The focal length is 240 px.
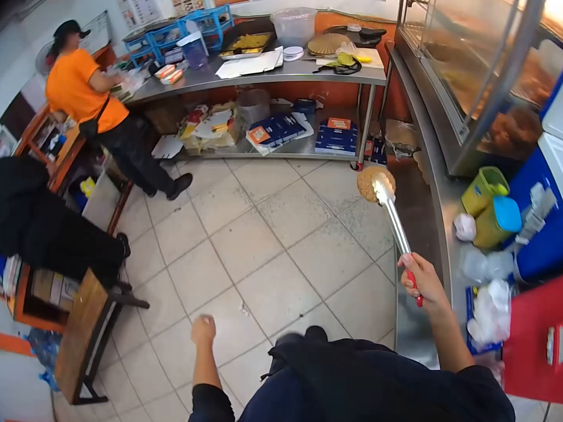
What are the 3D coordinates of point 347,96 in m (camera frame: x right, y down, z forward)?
(0.535, -0.973, 1.802)

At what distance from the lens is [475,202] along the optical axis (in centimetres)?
53.8

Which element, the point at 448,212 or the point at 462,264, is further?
the point at 448,212

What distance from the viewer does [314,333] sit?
48.51 inches

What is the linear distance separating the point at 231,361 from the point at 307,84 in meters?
2.223

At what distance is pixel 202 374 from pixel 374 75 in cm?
135.8

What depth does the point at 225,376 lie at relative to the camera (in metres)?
1.156

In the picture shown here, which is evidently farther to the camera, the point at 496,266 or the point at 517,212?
the point at 496,266

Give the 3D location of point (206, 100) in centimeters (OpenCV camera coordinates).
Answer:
(-69.8, -100.3, 193.4)

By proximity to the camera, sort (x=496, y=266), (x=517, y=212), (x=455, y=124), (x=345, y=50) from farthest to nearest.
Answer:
(x=345, y=50) > (x=455, y=124) > (x=496, y=266) > (x=517, y=212)

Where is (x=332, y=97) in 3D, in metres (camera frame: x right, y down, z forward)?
(0.410, -0.974, 1.854)

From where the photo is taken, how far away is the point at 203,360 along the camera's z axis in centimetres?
45.0

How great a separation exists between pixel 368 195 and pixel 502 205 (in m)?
0.396

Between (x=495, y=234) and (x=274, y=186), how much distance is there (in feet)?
4.951

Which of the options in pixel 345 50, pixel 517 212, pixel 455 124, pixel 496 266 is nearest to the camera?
pixel 517 212

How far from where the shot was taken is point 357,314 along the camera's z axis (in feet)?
4.247

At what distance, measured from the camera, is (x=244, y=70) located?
113.3 cm

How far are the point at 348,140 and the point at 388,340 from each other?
4.433 ft

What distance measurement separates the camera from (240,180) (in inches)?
75.31

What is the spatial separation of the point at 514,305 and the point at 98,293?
6.538ft

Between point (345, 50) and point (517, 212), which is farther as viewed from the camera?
point (345, 50)

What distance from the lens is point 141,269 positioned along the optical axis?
67.23 inches

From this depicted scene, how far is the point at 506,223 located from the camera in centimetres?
40.7
